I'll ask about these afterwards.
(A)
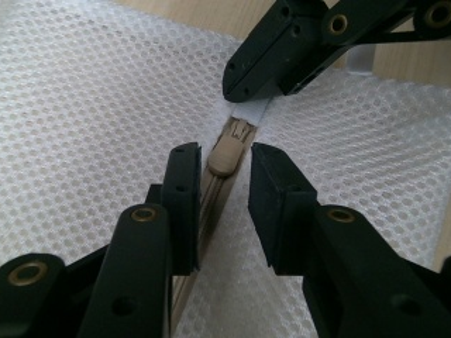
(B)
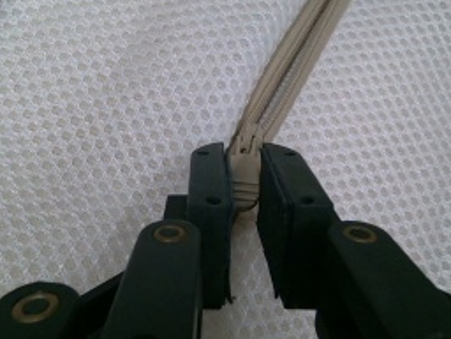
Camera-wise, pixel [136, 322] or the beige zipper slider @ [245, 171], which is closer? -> Pixel [136, 322].
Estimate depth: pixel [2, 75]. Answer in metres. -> About 0.113 m.
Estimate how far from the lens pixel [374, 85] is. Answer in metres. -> About 0.134 m.
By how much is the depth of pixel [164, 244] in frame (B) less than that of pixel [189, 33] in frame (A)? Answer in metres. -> 0.070 m.
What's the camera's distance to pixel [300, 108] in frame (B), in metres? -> About 0.128 m.
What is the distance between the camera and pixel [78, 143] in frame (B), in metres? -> About 0.112 m.
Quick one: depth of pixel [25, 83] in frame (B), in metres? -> About 0.113 m.
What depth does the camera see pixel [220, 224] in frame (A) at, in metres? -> About 0.117 m.
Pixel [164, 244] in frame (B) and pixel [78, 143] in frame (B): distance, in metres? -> About 0.059 m.
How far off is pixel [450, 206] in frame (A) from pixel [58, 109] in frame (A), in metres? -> About 0.167 m.
